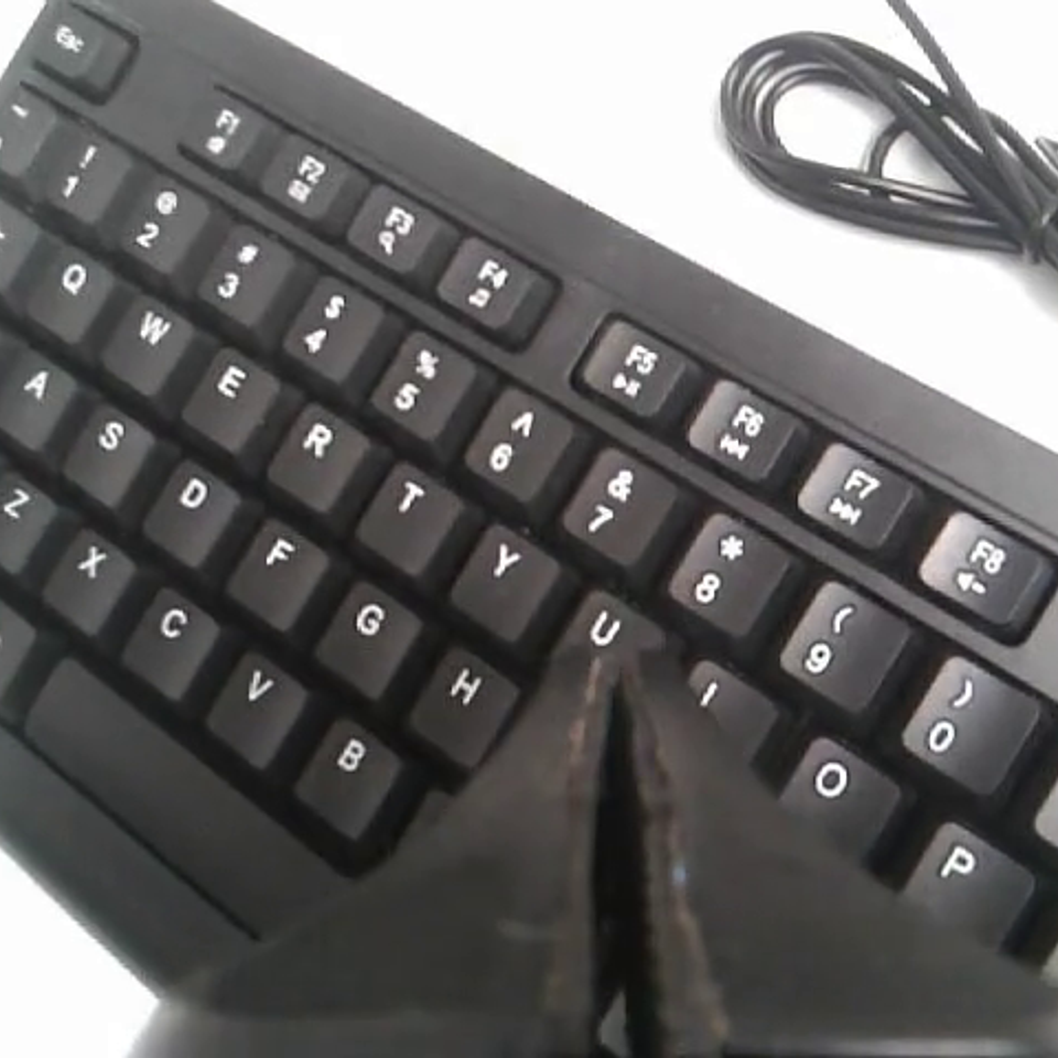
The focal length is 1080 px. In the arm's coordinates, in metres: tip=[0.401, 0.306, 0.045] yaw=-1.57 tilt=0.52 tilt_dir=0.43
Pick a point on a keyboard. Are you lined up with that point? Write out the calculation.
Keyboard: at (305, 424)
Spot straight below the gripper: (667, 746)
Error right in the picture ≈ -0.060 m
Error up in the picture ≈ 0.048 m
Picture right, in the arm's axes = (cos(yaw), sin(yaw)) = (cos(-1.57), sin(-1.57)) = (0.001, -1.000)
Picture up, in the arm's axes = (-sin(yaw), cos(yaw)) = (1.000, 0.001)
Move = error right · picture right + error up · picture up = -0.060 · (0.001, -1.000) + 0.048 · (1.000, 0.001) = (0.048, 0.060) m
Goal = tip + move = (0.401, 0.306) + (0.048, 0.060) = (0.449, 0.366) m
Length of the move = √(0.048² + 0.060²) = 0.077 m
Lined up (within 0.02 m)? 0.077 ≥ 0.02, so no
